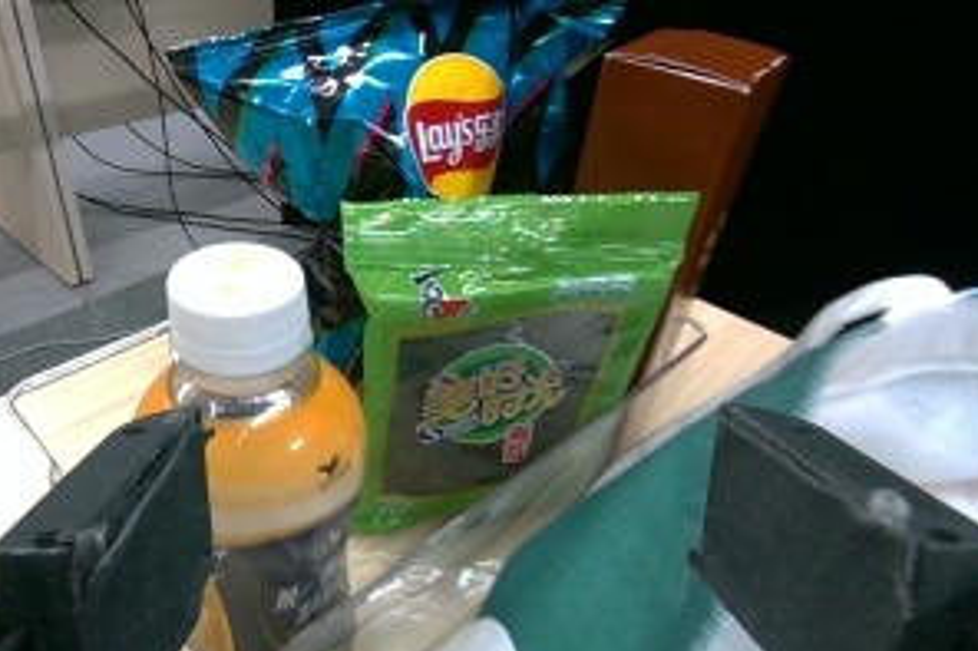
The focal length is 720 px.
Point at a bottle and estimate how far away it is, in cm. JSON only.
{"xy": [272, 401], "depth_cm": 16.2}
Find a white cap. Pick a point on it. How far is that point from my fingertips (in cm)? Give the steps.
Where the fingertips would meet: pixel (463, 444), depth ≈ 11.4 cm
White cap: pixel (236, 285), depth ≈ 15.3 cm
Forward = object depth - fingertip depth = 15.3 - 11.4 = 3.9 cm
Right of the fingertips ≈ -4.5 cm
Down from the fingertips ≈ -3.1 cm
Straight-line distance = sqrt(forward^2 + right^2 + down^2) = sqrt(3.9^2 + (-4.5)^2 + (-3.1)^2) = 6.7 cm
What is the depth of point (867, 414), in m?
0.231
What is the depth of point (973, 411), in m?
0.237
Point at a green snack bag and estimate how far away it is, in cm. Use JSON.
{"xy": [513, 285], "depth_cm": 23.0}
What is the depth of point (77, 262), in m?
1.596
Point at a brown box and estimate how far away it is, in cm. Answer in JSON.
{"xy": [688, 80], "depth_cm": 22.7}
